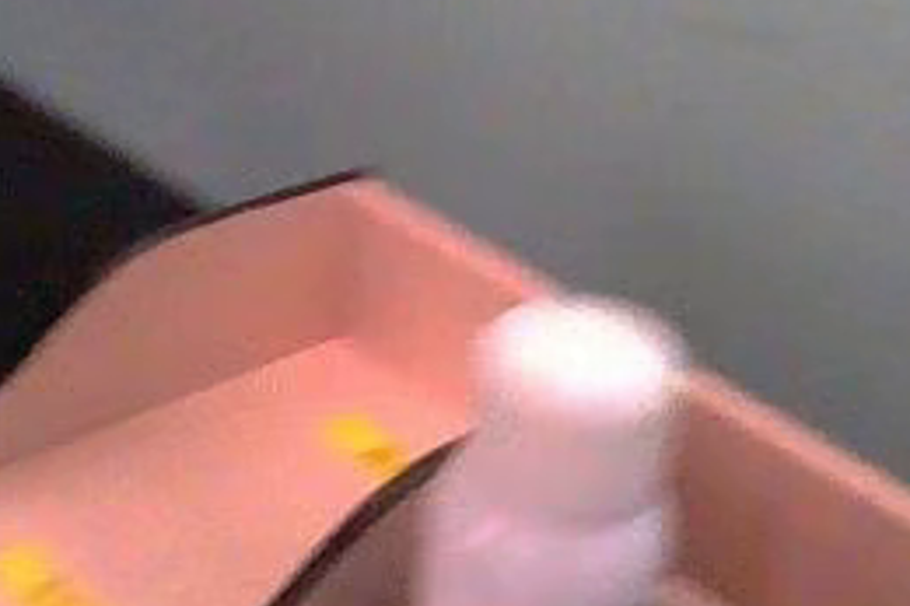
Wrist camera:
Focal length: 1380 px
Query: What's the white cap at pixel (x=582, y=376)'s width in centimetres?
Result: 3.2 centimeters
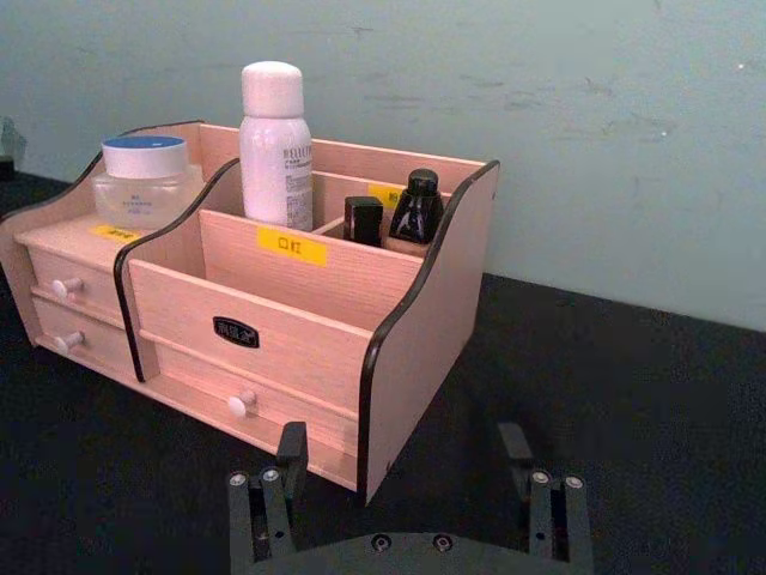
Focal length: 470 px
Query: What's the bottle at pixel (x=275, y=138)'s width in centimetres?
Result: 4.2 centimeters
